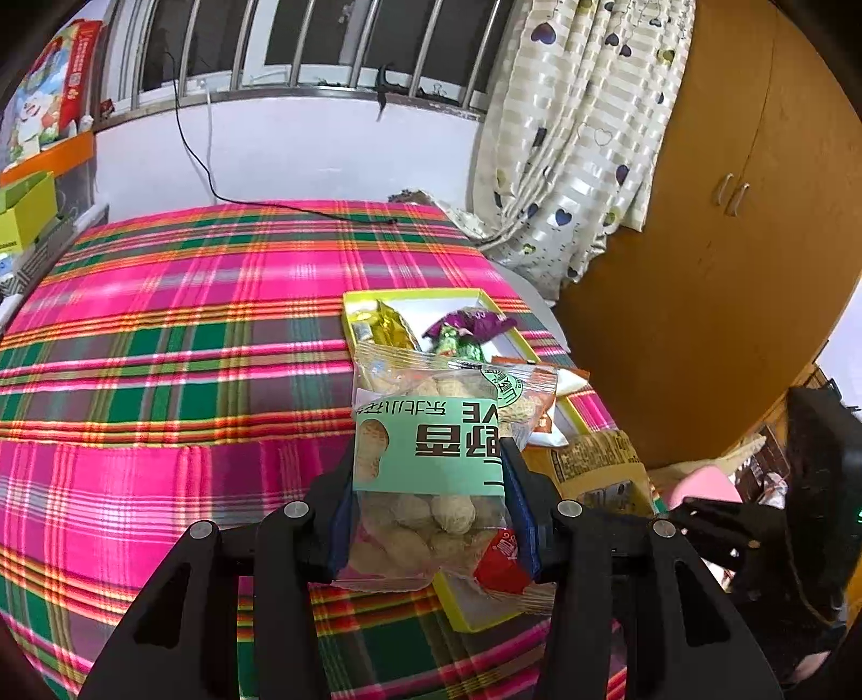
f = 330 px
Along the camera's viewing axis, the green label at (510, 394) is thirteen centimetres out.
From the image, the width of the mint-green label at (438, 446) is estimated at four centimetres.
Measured from the camera, the mint-green label at (438, 446) is ten centimetres away.
